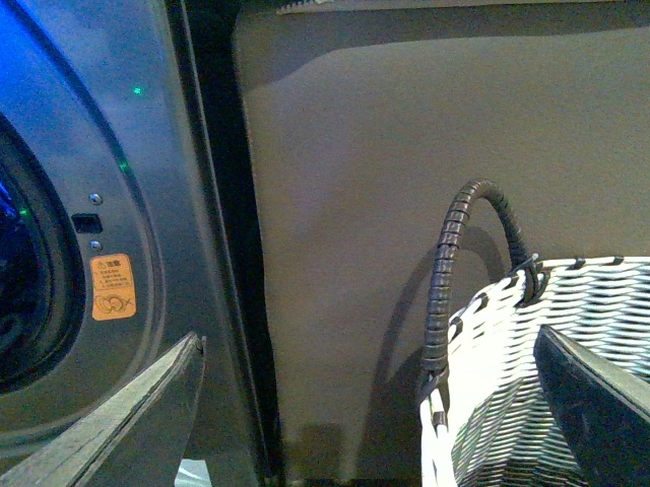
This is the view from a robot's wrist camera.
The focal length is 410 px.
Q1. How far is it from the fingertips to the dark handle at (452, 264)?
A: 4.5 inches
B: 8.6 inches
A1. A: 4.5 inches

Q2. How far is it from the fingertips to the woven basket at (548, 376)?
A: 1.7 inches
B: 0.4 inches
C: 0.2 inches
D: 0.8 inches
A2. A: 1.7 inches

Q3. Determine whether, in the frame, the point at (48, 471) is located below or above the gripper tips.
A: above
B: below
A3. B: below

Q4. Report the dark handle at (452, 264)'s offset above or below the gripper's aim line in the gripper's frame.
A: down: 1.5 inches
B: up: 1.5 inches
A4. A: down: 1.5 inches

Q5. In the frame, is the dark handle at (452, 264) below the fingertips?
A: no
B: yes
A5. A: no

